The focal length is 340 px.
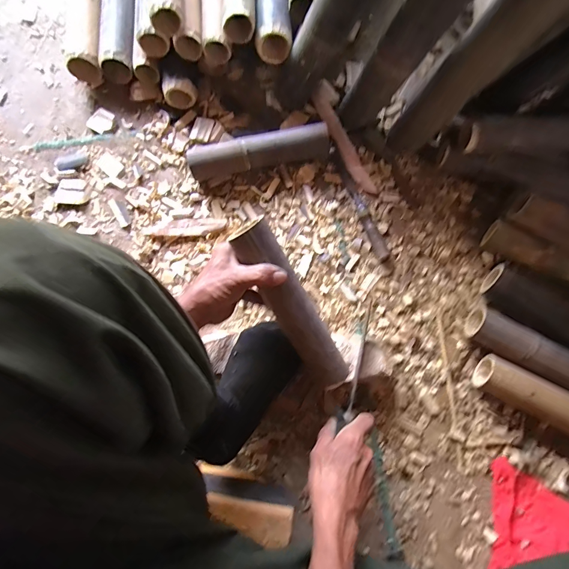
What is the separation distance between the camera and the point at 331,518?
0.386 metres

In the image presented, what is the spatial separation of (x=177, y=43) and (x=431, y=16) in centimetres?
43.8

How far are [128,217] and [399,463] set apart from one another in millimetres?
652

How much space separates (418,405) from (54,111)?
916 millimetres

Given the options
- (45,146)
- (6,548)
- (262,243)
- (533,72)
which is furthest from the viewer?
(45,146)

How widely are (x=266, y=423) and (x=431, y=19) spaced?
2.081 ft

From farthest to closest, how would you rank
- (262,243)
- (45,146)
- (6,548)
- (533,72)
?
(45,146) → (533,72) → (262,243) → (6,548)

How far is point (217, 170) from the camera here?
0.640 meters

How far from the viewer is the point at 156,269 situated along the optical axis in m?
0.629

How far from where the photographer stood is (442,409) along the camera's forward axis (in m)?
0.574

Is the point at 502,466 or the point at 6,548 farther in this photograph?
the point at 502,466

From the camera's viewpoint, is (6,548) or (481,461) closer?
(6,548)

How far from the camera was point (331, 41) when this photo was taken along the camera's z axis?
54.1 centimetres

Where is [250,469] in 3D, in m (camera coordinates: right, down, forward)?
(-0.056, 0.306, 0.560)

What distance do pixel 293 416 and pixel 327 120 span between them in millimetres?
559

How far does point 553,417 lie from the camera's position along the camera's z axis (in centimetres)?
53.9

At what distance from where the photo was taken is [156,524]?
26.8 centimetres

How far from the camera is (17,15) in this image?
0.754 metres

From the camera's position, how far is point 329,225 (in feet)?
2.106

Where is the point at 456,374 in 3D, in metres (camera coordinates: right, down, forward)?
(0.295, 0.154, 0.583)

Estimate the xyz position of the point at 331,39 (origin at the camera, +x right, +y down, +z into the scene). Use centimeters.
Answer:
(7.5, -38.8, 53.8)

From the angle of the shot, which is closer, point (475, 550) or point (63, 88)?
point (475, 550)

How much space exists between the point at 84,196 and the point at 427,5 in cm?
63.7
